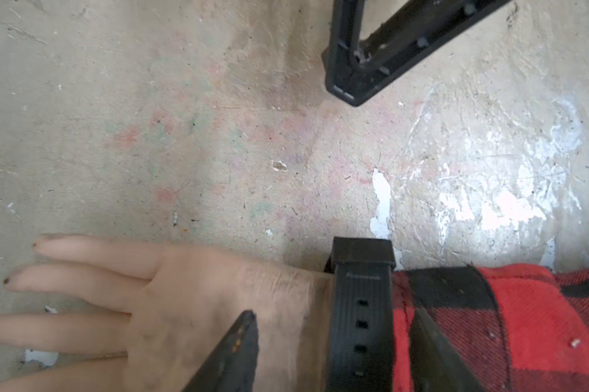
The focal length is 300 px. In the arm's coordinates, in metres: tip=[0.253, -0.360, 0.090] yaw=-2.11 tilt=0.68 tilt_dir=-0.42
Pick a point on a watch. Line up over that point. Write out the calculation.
Watch: at (358, 326)
Going straight down, the gripper lands at: (339, 320)
Error right in the image ≈ 0.007 m
Error up in the image ≈ -0.002 m
Image right, in the arm's axes = (cos(yaw), sin(yaw)) = (cos(-2.11), sin(-2.11)) = (-0.513, -0.858)
Image up, in the arm's axes = (-sin(yaw), cos(yaw)) = (0.858, -0.513)
Move = error right * image right + error up * image up = 0.007 * (-0.513, -0.858) + (-0.002) * (0.858, -0.513) = (-0.005, -0.005) m
New position = tip + move = (0.253, -0.360) + (-0.005, -0.005) = (0.248, -0.365) m
Length of the move = sqrt((-0.005)^2 + (-0.005)^2) = 0.007 m
Already lined up (within 0.02 m)? 0.007 < 0.02, so yes
